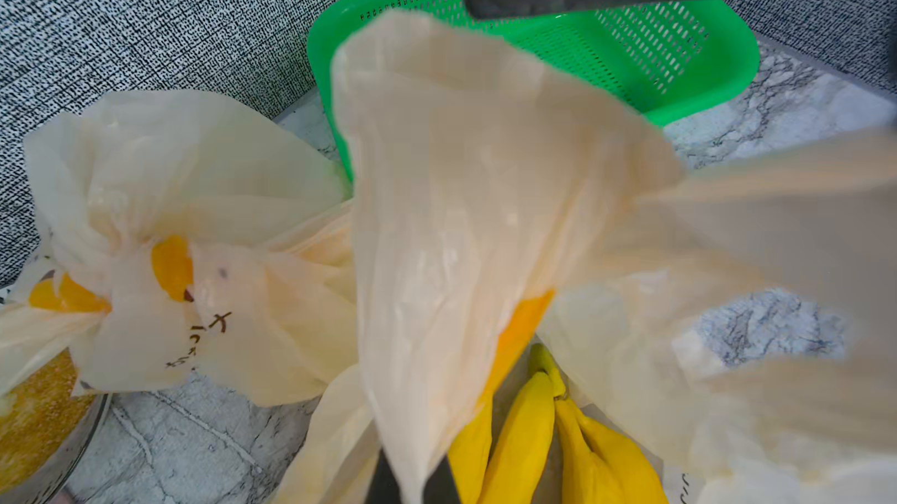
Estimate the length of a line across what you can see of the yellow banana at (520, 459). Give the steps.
Physical span ≈ 3.5 cm
Edges: (494, 450), (543, 468)
Apparent span = √((543 - 494)² + (468 - 450)²) = 52 px
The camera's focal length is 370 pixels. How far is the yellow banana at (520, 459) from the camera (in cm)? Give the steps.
Depth = focal length · physical span / apparent span = 370 · 3.5 / 52 = 24.9 cm
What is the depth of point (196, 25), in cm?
37.3
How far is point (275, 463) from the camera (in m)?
0.30
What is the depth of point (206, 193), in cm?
19.0
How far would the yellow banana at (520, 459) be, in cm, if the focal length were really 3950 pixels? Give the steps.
Depth = focal length · physical span / apparent span = 3950 · 3.5 / 52 = 265.9 cm
